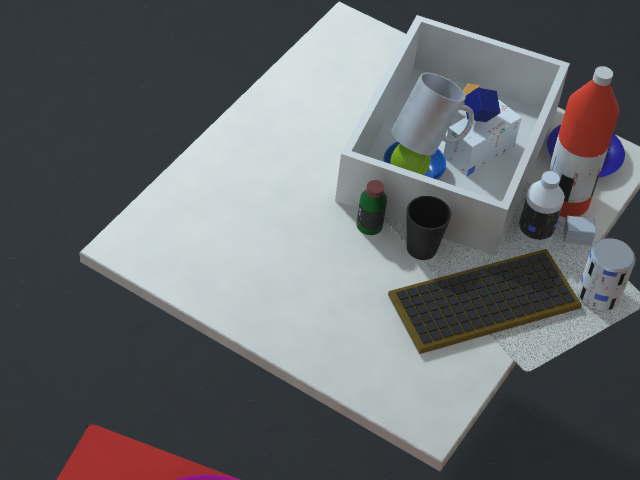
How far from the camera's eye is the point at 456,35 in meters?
2.749

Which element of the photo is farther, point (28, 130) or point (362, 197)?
point (28, 130)

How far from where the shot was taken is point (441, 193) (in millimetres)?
2494

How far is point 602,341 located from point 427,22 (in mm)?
1161

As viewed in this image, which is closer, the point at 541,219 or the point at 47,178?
the point at 541,219

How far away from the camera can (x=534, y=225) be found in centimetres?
254.1

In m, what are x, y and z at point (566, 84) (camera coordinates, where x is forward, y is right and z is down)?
(4.174, 0.699, -0.441)

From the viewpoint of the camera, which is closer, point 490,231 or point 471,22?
point 490,231

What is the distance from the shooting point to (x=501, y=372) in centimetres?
239.4

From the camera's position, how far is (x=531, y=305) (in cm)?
246.6

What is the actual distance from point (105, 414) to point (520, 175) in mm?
1271

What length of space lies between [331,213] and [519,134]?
16.32 inches

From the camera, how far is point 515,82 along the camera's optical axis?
109.28 inches

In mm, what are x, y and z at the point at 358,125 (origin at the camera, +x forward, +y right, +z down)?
(2566, 67, -200)

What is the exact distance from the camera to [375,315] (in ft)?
8.039

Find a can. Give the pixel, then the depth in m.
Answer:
(606, 274), 2.418 m

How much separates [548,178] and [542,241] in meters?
0.134

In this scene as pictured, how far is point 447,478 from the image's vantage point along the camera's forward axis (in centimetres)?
329.7

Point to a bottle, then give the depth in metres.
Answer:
[372,208], 2.511 metres
